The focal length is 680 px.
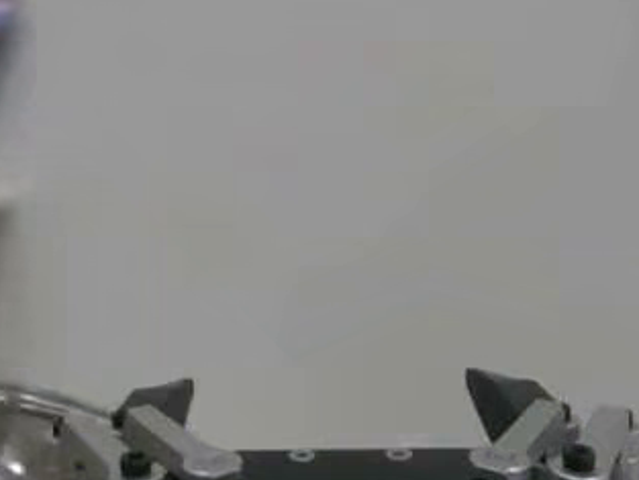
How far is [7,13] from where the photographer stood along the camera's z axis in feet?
3.219

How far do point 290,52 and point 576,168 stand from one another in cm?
32.4

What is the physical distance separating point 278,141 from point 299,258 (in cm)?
12.8

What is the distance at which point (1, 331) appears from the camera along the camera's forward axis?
34.90 inches

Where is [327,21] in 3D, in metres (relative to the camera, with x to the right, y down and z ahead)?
(0.008, -0.227, 0.696)

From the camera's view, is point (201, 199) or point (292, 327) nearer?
point (292, 327)

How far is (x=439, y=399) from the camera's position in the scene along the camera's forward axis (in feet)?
1.867

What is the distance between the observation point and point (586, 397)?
51.4 centimetres

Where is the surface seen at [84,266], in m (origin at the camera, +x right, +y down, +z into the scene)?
(-0.290, 0.033, 0.822)

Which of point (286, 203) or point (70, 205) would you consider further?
point (70, 205)

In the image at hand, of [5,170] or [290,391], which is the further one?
[5,170]

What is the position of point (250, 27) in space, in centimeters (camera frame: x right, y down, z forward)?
(-7.8, -23.8, 75.0)

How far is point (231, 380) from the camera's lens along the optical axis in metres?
0.679

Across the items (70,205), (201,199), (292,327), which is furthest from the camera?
(70,205)

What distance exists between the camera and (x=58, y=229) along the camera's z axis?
0.861 metres

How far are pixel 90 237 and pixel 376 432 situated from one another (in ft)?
1.443

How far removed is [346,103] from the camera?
666mm

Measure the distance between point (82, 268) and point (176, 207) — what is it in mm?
163

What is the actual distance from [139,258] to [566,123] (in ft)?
1.573

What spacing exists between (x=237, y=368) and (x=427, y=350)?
202 millimetres

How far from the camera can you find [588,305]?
52.4cm

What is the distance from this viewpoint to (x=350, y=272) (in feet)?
2.074

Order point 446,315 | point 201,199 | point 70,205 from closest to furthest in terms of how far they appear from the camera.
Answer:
point 446,315, point 201,199, point 70,205
